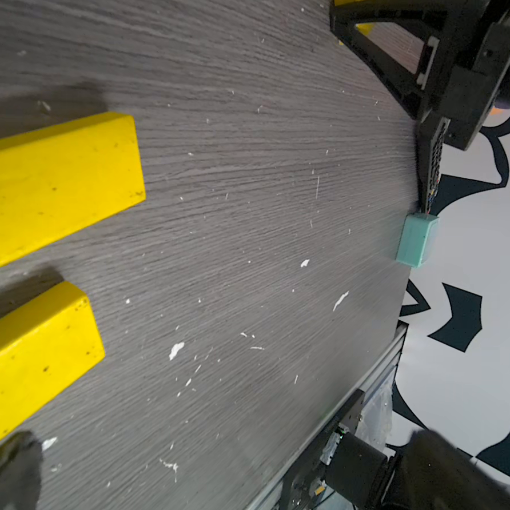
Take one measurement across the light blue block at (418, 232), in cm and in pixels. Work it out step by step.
Real span ≈ 6.7 cm
Endpoints: (411, 266), (423, 213)
Span in pixels = sqrt((423 - 411)^2 + (266 - 213)^2) = 54 px
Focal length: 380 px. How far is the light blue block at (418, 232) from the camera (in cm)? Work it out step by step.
Depth = focal length * real span / span in pixels = 380 * 6.7 / 54 = 47.1 cm
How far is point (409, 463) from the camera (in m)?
0.09
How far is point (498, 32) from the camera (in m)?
0.16
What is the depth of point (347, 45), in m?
0.24
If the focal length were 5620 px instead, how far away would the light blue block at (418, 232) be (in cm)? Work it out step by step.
Depth = focal length * real span / span in pixels = 5620 * 6.7 / 54 = 697.3 cm
